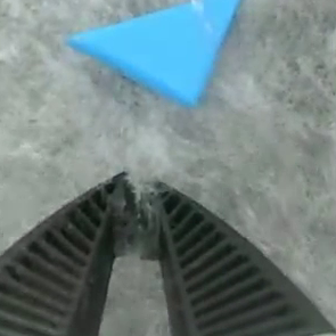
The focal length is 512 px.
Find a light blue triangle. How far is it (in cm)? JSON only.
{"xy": [165, 43], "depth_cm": 12.5}
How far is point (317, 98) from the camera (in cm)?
14.5
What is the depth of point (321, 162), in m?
0.145
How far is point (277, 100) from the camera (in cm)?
14.2
